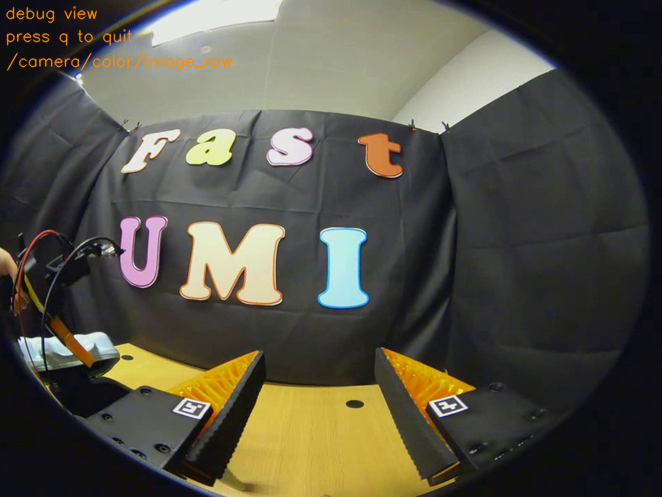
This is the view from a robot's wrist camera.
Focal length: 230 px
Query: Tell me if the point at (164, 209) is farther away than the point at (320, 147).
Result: No
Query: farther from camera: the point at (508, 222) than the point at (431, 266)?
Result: No
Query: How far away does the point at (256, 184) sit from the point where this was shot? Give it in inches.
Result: 14.9 in
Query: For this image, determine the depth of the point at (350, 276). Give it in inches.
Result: 14.3 in
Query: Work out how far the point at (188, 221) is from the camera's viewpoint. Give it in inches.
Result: 13.1 in
